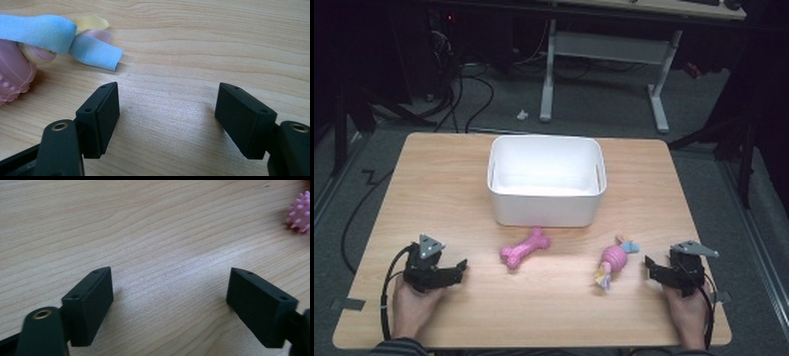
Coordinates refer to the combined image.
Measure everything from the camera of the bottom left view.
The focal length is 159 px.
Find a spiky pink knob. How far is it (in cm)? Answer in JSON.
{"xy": [300, 213], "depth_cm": 12.0}
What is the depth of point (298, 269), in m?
0.116
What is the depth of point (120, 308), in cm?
10.1
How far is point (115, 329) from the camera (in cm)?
9.5
